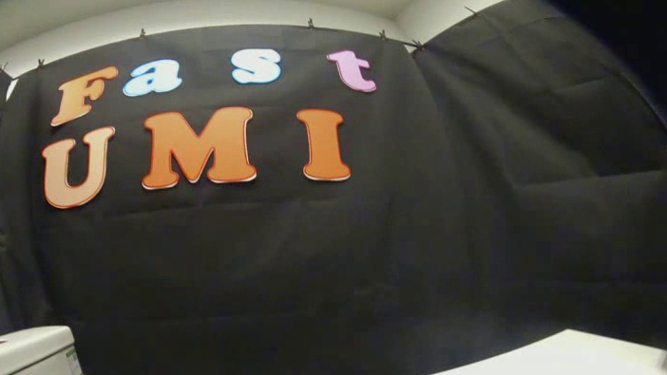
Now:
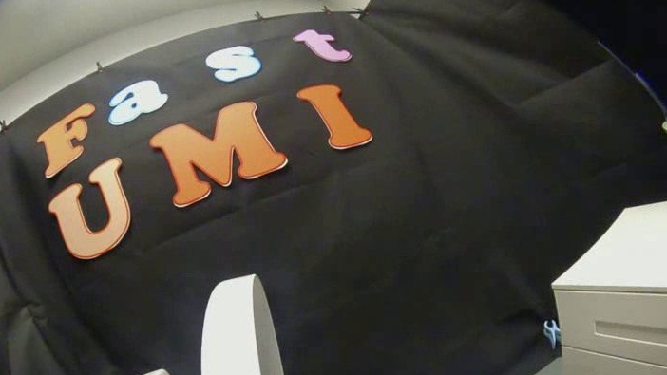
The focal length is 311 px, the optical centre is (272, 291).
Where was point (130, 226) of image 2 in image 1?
[100, 191]
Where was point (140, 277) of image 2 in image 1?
[89, 240]
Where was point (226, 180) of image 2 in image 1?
[194, 177]
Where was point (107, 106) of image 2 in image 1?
[128, 75]
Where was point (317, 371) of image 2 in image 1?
[205, 370]
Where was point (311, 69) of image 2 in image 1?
[325, 92]
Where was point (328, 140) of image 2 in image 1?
[304, 166]
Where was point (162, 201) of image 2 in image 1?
[134, 178]
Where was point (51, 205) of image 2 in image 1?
[45, 151]
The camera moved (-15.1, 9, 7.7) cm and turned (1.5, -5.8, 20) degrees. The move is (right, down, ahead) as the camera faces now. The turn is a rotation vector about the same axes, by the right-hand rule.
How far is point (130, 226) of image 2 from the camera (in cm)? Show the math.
In image 1: (100, 191)
Lens distortion: too large to triangulate
Estimated depth ≈ 96.1 cm
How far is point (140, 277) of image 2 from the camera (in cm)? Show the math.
In image 1: (89, 240)
Lens distortion: too large to triangulate
Estimated depth ≈ 97.6 cm
